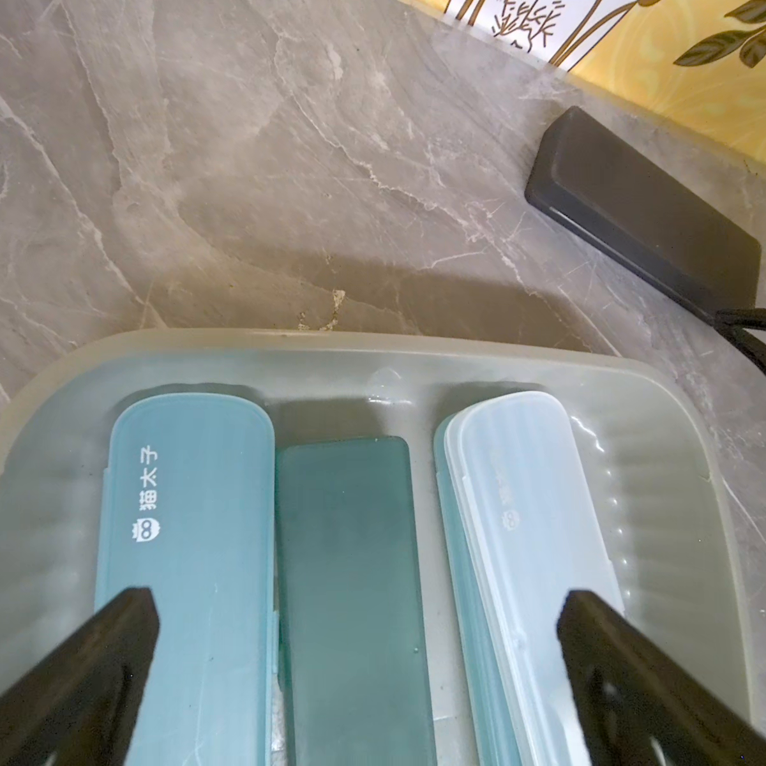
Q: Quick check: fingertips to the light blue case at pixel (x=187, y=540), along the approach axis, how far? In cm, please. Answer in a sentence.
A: The along-axis distance from the fingertips to the light blue case at pixel (x=187, y=540) works out to 7.6 cm.
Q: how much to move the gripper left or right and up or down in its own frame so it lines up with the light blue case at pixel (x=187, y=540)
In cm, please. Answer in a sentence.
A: To line the gripper up with the light blue case at pixel (x=187, y=540) in its own frame, it should move 7.2 cm left and 6.1 cm down.
